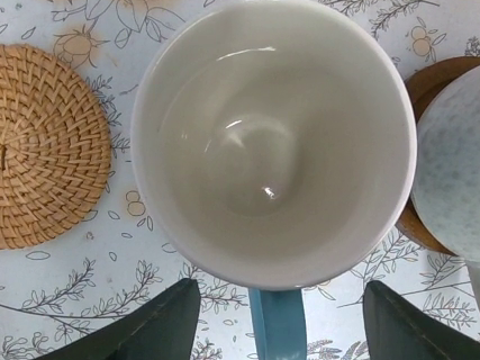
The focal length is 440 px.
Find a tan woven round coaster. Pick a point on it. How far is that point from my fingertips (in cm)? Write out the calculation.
Where the fingertips would meet: pixel (279, 289), depth ≈ 14.9 cm
Tan woven round coaster: pixel (19, 135), depth ≈ 20.8 cm
Ahead = object depth - fingertip depth = 20.8 - 14.9 = 5.9 cm
Right of the fingertips ≈ -12.6 cm
Down from the fingertips ≈ -6.6 cm
Distance = √(ahead² + right² + down²) = √(5.9² + (-12.6)² + (-6.6)²) = 15.4 cm
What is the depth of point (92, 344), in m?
0.09
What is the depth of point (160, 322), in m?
0.11
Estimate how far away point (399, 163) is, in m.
0.13
